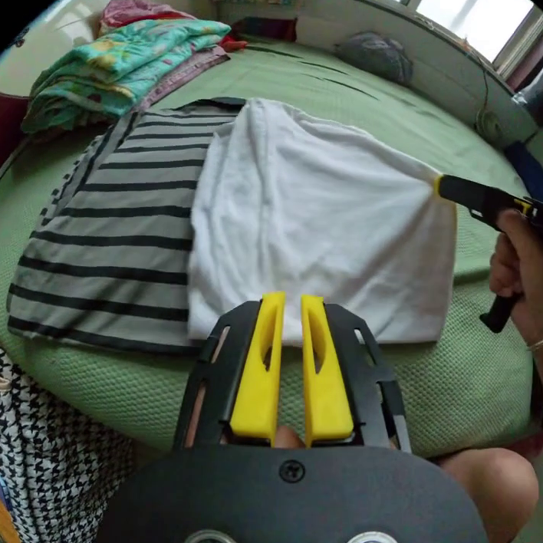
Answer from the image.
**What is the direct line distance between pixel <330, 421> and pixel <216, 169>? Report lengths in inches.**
The distance is about 11.6 inches.

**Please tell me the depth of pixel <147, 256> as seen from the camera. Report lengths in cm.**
About 21.3 centimetres.

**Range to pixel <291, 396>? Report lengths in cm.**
Around 19.3 centimetres.

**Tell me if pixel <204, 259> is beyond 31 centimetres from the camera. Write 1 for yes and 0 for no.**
0

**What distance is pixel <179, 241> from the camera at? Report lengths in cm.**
Roughly 22.6 centimetres.

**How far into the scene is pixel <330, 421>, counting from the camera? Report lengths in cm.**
The depth is 5.6 centimetres.

